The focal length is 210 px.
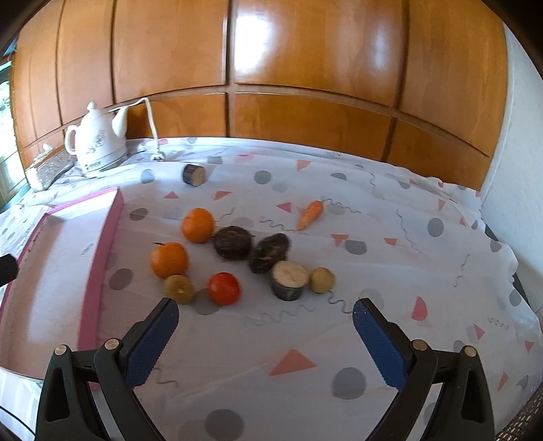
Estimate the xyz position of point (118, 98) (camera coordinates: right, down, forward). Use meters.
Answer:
(-0.452, -0.381, 0.434)

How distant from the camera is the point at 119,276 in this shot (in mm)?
183

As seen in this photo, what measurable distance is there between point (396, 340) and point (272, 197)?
289mm

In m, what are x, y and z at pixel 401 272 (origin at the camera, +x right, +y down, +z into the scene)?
(0.162, 0.062, 0.222)

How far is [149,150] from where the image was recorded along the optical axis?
48.6cm

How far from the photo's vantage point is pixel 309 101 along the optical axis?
0.415 meters

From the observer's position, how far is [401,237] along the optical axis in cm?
28.2

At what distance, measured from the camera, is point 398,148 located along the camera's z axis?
43.2 centimetres

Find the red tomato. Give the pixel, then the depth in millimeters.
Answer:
(224, 288), 172 millimeters

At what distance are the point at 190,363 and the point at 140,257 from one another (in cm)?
14.0

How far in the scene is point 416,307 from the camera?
0.599 feet

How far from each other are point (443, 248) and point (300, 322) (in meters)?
0.266

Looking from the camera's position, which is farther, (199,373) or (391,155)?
(391,155)

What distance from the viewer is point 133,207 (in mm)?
284

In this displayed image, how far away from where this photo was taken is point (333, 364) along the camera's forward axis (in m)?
0.137

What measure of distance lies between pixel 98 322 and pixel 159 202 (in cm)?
20.9

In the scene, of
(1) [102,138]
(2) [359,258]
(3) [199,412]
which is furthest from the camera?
(1) [102,138]
